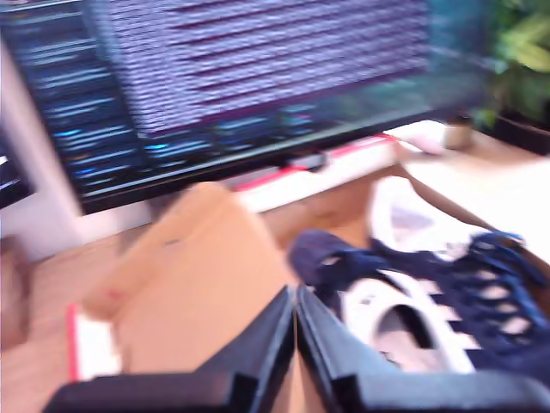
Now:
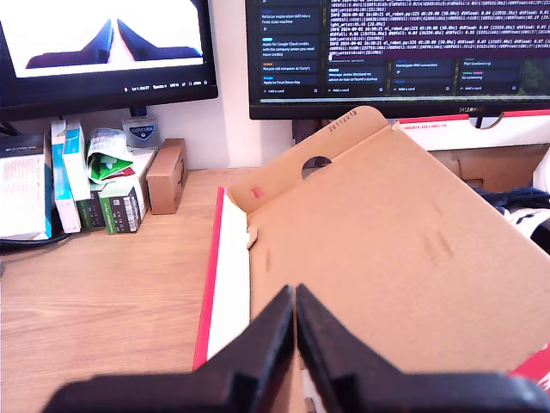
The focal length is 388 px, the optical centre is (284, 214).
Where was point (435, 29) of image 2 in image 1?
[250, 86]
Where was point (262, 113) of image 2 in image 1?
[94, 206]
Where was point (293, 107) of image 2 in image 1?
[127, 192]
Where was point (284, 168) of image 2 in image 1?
[137, 263]
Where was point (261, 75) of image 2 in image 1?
[78, 169]
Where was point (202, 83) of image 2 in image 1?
[12, 182]
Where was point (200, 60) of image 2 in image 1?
[3, 159]
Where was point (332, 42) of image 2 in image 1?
[145, 120]
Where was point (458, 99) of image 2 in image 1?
[292, 144]
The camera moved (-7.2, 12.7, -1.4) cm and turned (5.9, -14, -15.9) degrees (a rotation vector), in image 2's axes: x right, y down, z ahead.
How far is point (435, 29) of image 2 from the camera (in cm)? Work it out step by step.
Same point in image 1: (250, 86)
Lens distortion: small
Corrected for the turn = (250, 86) rotated by (-5.9, 14, 15.9) degrees = (375, 135)
Disparity in y = 135 − 29 = 106 px
Pixels from centre = 135 − 214 = -79 px
Depth = (focal length × move down − pixels from centre × move ahead) / disparity = (388 × 12.7 − (-79) × (-1.4)) / 106 = (4927.6 − 110.6) / 106 = 4817 / 106 = 45.4 cm
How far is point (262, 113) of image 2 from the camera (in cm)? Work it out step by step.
Same point in image 1: (94, 206)
Lens distortion: small
Corrected for the turn = (94, 206) rotated by (-5.9, 14, 15.9) degrees = (203, 210)
Disparity in y = 210 − 113 = 97 px
Pixels from centre = 210 − 214 = -4 px
Depth = (focal length × move down − pixels from centre × move ahead) / disparity = (388 × 12.7 − (-4) × (-1.4)) / 97 = (4927.6 − 5.6) / 97 = 4922 / 97 = 50.7 cm
